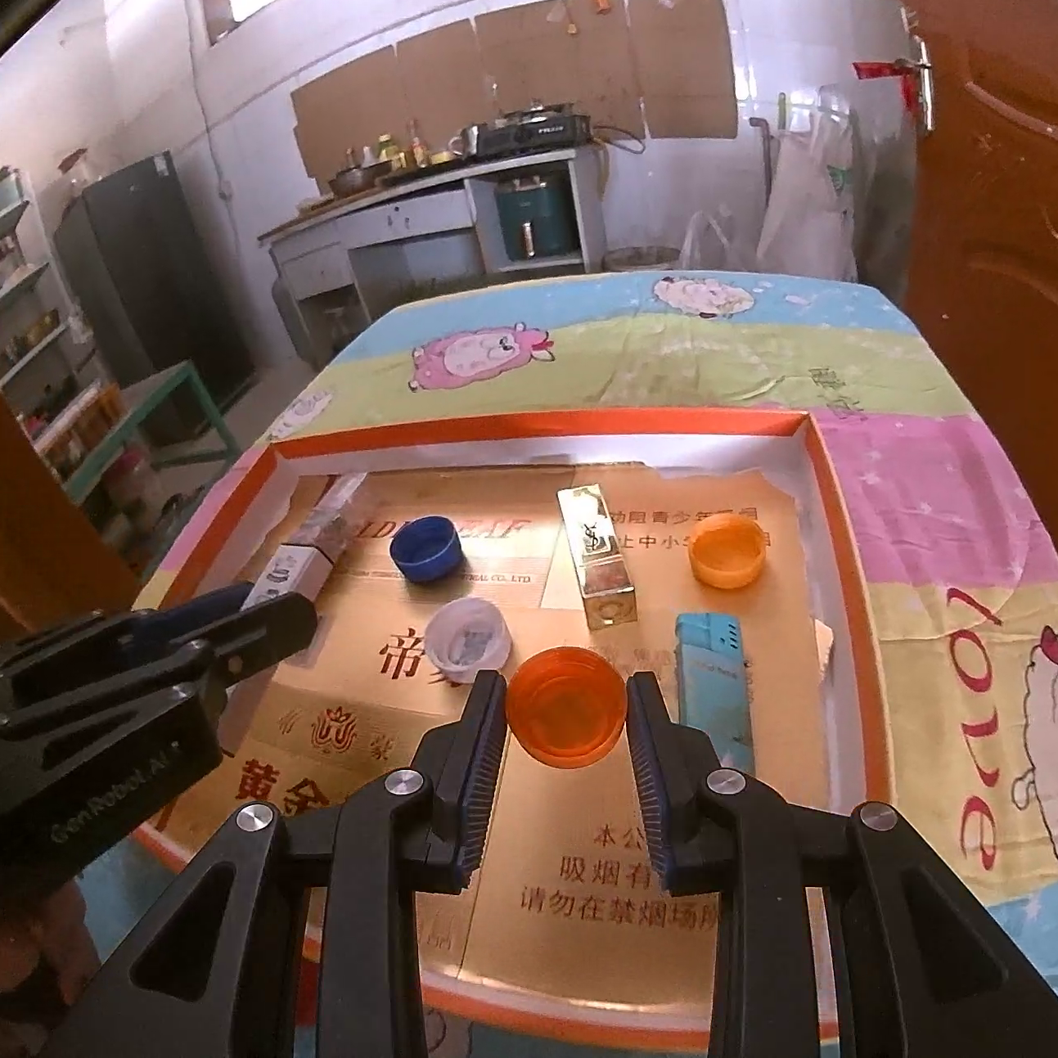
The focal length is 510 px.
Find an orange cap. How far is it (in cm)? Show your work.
Position in the image: (563, 697)
Edges: (566, 646), (566, 767)
Apparent size = 767 - 646 = 121 px
Real size ≈ 3.0 cm
Depth = focal length × real size / apparent size = 510 × 3.0 / 121 = 12.6 cm
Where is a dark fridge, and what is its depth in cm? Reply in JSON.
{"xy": [177, 321], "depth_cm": 170.6}
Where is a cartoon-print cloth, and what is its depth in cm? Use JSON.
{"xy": [513, 354], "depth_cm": 35.4}
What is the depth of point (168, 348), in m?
1.705
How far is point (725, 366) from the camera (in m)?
0.300
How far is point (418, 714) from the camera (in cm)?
16.9
